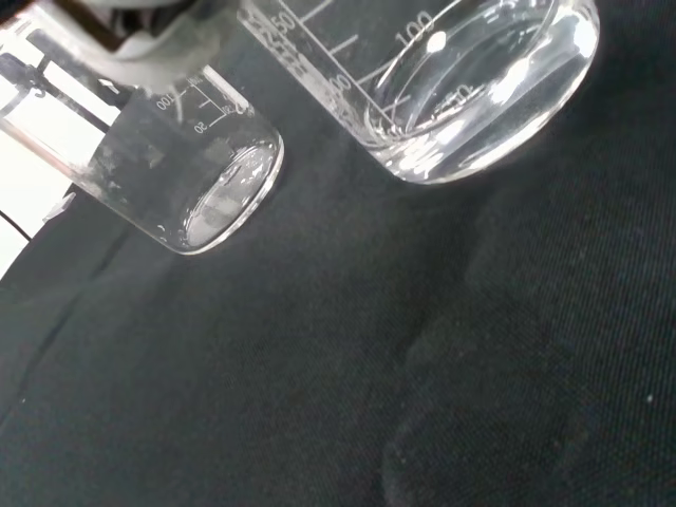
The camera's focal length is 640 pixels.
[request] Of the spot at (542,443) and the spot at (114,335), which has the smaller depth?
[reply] spot at (542,443)
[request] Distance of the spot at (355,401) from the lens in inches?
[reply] 5.2
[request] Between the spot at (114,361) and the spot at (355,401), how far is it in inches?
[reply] 5.3
